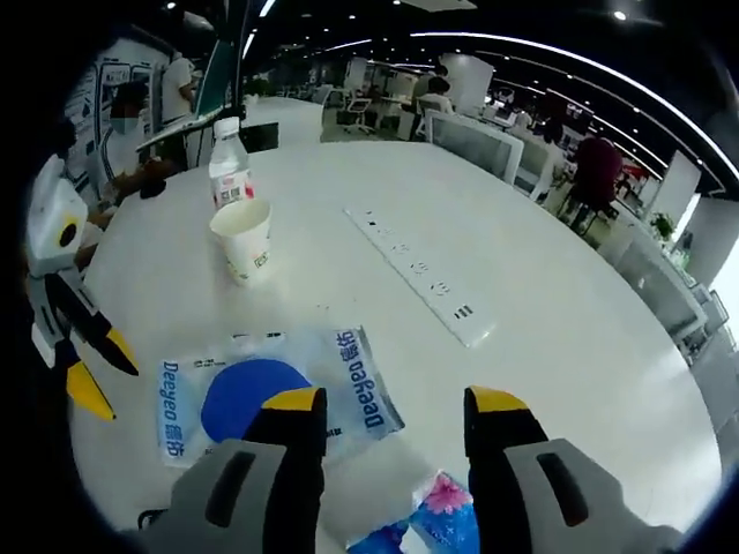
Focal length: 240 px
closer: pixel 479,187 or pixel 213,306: Pixel 213,306.
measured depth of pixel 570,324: 319 mm.
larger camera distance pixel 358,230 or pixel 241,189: Pixel 358,230.
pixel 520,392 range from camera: 227 mm.
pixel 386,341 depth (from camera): 253 mm.
